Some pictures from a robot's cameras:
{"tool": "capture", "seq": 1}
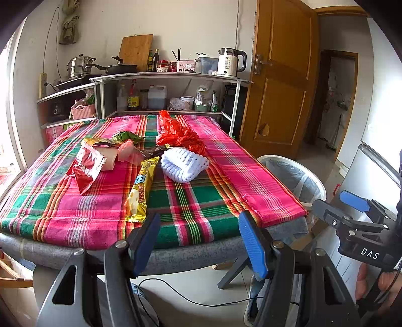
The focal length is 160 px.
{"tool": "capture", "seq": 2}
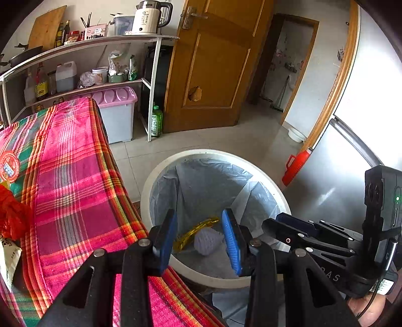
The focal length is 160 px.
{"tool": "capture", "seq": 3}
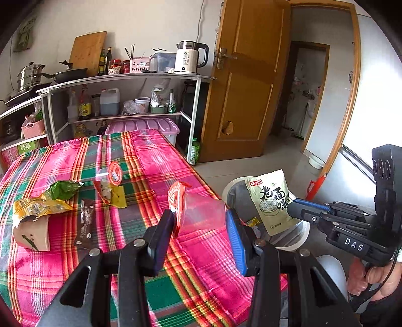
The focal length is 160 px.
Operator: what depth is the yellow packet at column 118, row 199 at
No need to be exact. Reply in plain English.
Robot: Its depth is about 24 cm.
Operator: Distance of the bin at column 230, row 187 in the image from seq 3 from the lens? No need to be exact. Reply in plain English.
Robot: The bin at column 230, row 187 in the image from seq 3 sits about 37 cm away.
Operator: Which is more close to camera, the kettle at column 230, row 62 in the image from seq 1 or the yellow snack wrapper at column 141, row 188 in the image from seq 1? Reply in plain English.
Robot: The yellow snack wrapper is closer to the camera.
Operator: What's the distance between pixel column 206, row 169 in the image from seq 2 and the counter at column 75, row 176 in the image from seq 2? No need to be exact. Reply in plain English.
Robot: Around 23 cm, point to point.
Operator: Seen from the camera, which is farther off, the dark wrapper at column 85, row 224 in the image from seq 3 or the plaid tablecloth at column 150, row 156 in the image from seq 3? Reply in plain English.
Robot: That's the plaid tablecloth.
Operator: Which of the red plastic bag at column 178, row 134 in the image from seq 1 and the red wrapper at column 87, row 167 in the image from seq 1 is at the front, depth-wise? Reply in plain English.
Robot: Closer: the red wrapper
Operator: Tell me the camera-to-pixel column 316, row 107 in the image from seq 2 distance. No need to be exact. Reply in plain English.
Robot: That's 154 cm.
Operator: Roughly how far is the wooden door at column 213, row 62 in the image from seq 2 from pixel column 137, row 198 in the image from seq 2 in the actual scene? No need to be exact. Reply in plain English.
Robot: Straight line: 103 cm.
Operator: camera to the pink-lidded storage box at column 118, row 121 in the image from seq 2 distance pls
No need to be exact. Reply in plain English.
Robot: 84 cm or so.
